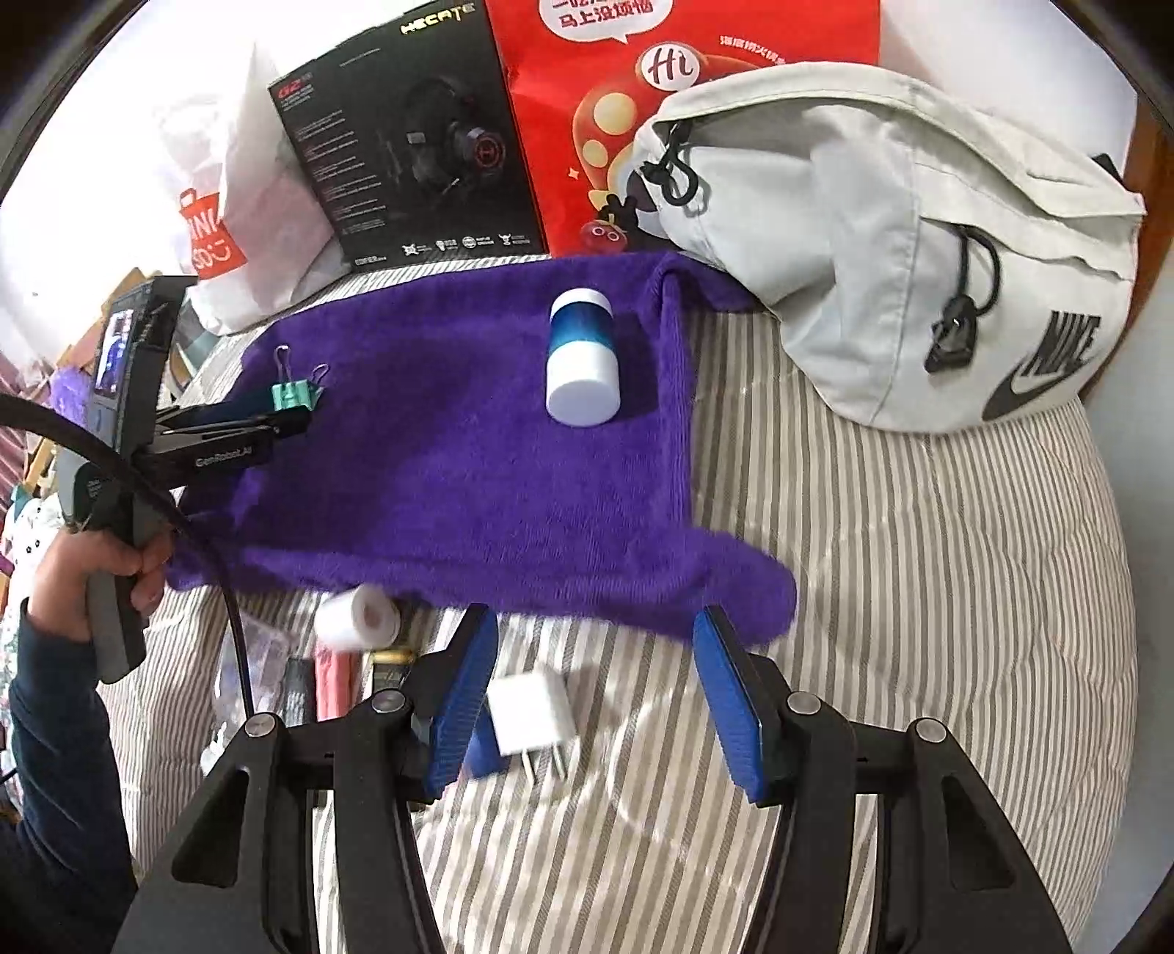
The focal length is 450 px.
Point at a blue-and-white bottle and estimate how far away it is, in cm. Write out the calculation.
Position in the image: (582, 358)
Endpoints: (547, 358), (617, 358)
Span in the image = 617 − 547 = 70 px
True span ≈ 3.4 cm
Depth = focal length × true span ÷ span in the image = 450 × 3.4 ÷ 70 = 21.9 cm
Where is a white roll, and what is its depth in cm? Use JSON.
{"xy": [358, 621], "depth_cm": 16.6}
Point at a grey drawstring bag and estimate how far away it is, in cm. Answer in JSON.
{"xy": [916, 257], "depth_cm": 12.3}
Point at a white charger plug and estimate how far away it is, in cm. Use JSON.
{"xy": [532, 715], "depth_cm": 14.8}
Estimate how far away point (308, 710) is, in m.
0.169
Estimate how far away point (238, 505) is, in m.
0.242
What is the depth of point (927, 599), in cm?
16.6
